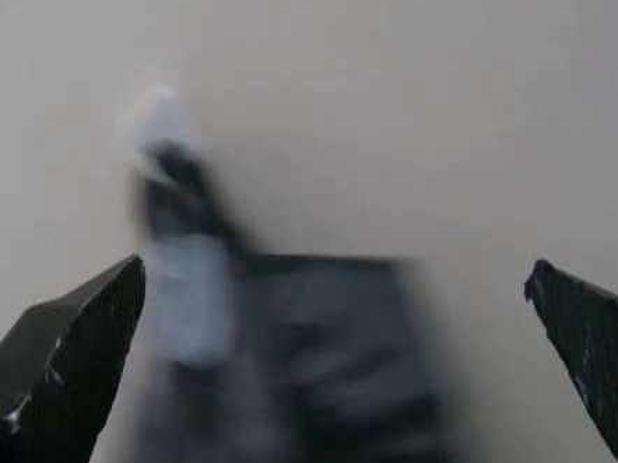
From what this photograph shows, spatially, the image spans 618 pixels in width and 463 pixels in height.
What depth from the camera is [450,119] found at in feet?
0.988

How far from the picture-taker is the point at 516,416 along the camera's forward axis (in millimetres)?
327

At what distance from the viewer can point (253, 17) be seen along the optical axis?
0.314m

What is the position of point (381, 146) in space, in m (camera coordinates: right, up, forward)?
(0.048, 0.043, 0.313)

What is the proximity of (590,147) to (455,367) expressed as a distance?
13.7 centimetres

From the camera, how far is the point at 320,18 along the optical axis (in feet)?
1.005

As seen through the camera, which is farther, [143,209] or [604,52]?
[143,209]

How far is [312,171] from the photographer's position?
0.326 m

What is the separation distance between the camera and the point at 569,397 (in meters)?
0.318

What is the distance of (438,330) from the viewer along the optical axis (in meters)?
0.328

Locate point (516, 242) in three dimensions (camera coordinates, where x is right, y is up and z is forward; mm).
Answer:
(136, -6, 306)

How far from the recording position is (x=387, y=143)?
12.28 inches

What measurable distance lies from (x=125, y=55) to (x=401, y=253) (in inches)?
9.13

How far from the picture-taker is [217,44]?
1.059 ft

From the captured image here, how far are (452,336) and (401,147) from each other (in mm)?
107

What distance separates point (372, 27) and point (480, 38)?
0.066 m

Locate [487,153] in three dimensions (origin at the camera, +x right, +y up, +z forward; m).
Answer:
(0.114, 0.038, 0.301)

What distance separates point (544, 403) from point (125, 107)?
0.349 m

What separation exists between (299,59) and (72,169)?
202 mm
